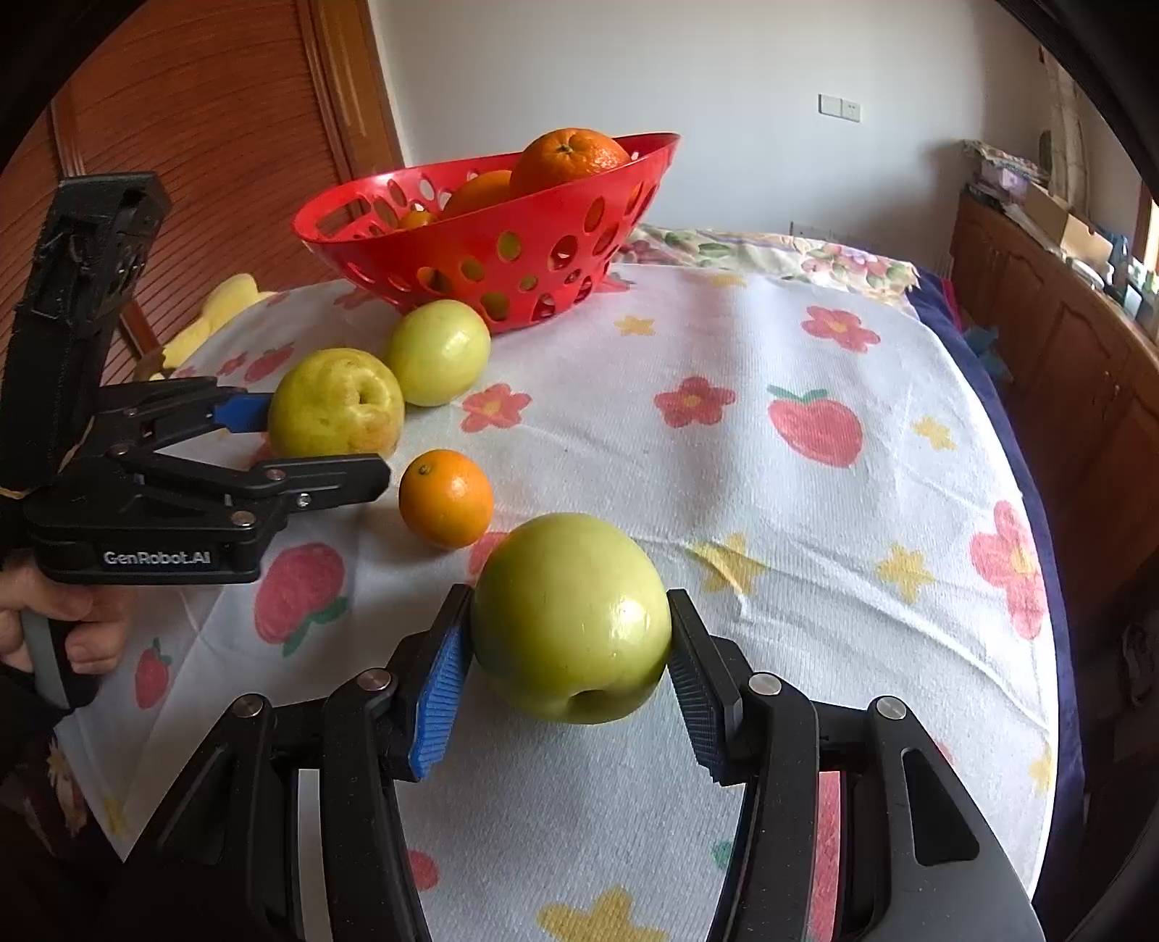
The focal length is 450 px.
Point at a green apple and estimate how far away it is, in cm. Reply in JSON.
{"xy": [569, 613], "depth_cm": 8.7}
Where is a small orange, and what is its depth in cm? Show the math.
Location: (444, 492)
Opposite edges: (402, 476), (489, 520)
Apparent size = √((489 − 402)² + (520 − 476)²) = 97 px
Physical size ≈ 3.2 cm
Depth = focal length × physical size ÷ apparent size = 450 × 3.2 ÷ 97 = 14.8 cm
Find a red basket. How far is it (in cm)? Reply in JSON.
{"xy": [521, 259], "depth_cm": 18.6}
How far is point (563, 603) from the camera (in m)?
0.088
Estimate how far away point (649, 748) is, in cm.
10.6
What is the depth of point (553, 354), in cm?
23.0
